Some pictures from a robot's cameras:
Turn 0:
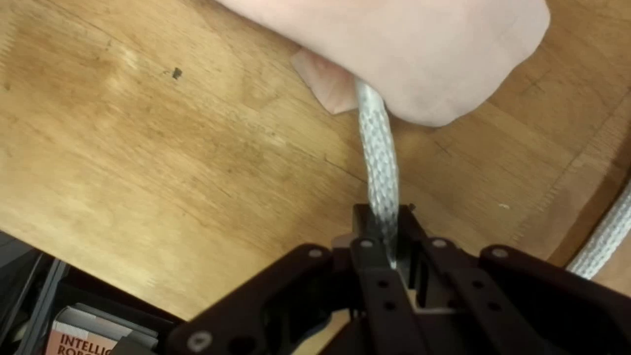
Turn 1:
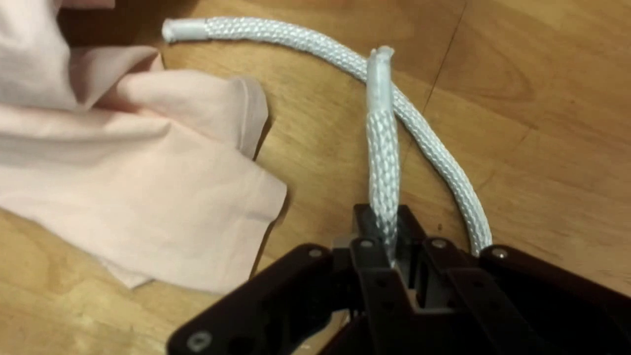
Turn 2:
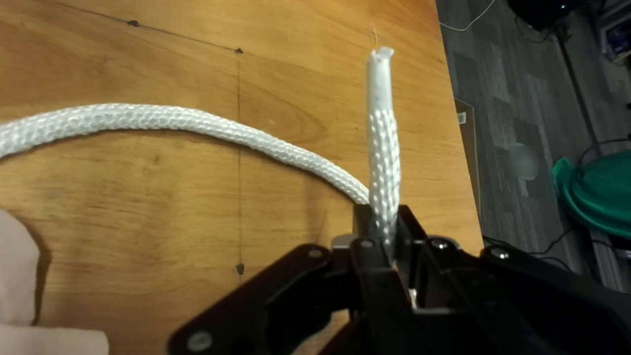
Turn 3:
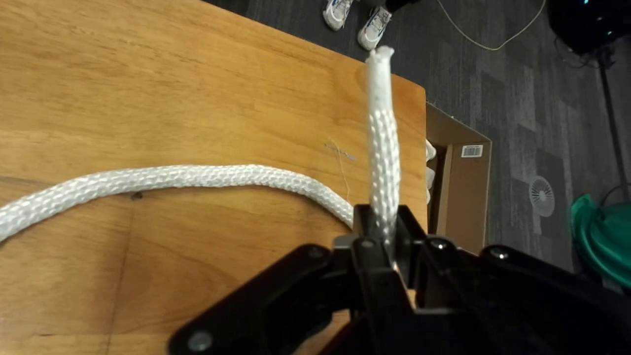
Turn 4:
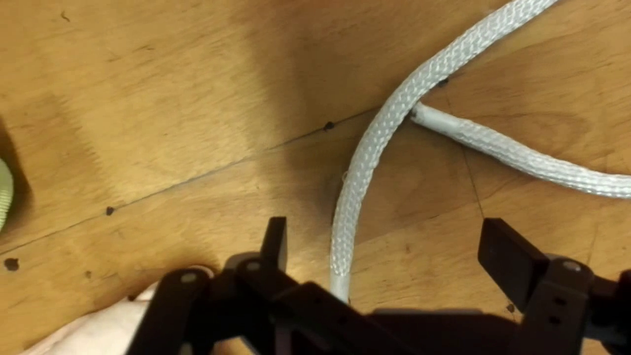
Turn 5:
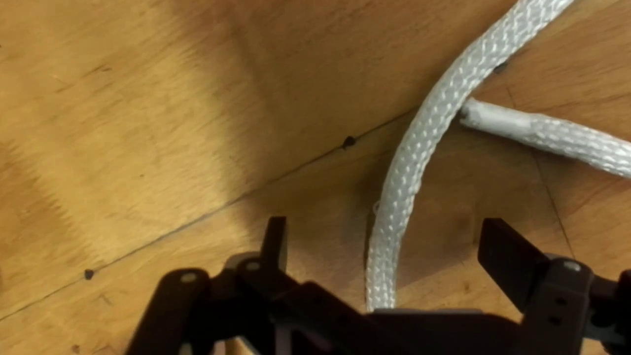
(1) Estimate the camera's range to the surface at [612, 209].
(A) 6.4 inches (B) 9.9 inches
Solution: (A) 6.4 inches
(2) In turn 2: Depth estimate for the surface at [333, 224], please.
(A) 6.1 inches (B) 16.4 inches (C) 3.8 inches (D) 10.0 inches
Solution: (D) 10.0 inches
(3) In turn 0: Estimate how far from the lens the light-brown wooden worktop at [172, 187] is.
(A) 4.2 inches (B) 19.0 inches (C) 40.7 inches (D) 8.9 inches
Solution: (D) 8.9 inches
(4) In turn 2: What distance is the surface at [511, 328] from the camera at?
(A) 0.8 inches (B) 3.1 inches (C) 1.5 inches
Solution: (B) 3.1 inches
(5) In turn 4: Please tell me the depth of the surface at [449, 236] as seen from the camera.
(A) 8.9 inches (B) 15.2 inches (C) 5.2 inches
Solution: (A) 8.9 inches
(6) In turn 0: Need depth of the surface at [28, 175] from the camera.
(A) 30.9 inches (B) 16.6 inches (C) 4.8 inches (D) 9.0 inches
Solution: (D) 9.0 inches
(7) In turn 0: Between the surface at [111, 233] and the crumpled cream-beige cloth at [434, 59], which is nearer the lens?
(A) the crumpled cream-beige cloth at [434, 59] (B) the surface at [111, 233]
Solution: (A) the crumpled cream-beige cloth at [434, 59]
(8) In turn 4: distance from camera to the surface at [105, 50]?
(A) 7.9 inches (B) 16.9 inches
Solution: (A) 7.9 inches
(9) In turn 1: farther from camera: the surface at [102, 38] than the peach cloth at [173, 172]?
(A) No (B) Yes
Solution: (B) Yes
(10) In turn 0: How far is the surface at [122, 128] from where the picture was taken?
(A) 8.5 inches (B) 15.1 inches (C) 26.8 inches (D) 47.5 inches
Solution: (A) 8.5 inches
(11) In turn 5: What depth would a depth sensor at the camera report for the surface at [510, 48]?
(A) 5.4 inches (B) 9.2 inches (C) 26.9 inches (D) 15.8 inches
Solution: (A) 5.4 inches
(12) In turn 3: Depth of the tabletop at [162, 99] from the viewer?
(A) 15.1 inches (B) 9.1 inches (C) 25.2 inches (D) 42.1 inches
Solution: (B) 9.1 inches
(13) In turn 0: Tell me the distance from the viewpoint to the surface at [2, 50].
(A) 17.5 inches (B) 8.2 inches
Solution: (B) 8.2 inches
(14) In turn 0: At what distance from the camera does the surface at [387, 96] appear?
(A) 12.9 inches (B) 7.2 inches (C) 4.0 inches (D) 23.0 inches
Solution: (B) 7.2 inches
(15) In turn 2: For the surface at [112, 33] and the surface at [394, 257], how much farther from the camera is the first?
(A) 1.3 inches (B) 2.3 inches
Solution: (B) 2.3 inches
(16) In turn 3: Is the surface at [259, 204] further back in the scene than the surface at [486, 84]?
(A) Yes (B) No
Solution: (B) No
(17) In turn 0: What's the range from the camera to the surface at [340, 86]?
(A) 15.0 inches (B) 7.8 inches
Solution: (B) 7.8 inches
